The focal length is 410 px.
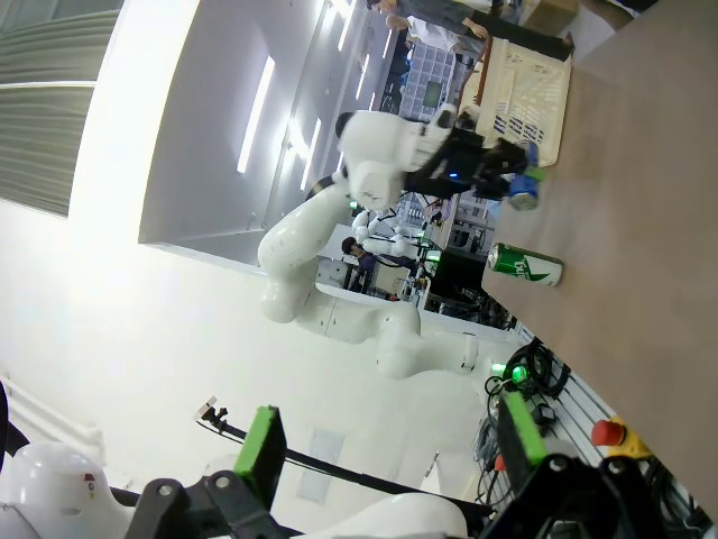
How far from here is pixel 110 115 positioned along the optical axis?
2.37 metres

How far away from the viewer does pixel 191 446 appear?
217.5cm

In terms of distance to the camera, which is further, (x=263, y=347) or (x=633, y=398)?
(x=263, y=347)

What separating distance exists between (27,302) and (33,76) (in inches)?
108.32

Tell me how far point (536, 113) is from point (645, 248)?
0.44 m

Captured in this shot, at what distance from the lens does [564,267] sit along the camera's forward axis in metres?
0.70

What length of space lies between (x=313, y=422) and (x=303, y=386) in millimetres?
198

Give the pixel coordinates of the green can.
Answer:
(528, 265)

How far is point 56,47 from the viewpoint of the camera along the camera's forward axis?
3040 millimetres

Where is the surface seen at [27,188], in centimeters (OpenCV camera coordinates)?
(-326.4, -96.9, 313.8)

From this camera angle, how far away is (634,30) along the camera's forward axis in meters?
0.46

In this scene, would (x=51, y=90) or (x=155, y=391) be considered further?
(x=51, y=90)

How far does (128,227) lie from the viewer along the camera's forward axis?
232.3 cm

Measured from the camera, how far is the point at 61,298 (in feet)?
7.70

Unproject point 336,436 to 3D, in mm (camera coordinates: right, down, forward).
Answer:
(-64, 777, 1980)

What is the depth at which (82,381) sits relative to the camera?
2318 millimetres

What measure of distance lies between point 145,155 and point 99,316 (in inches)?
42.04

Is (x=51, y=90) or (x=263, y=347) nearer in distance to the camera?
(x=263, y=347)
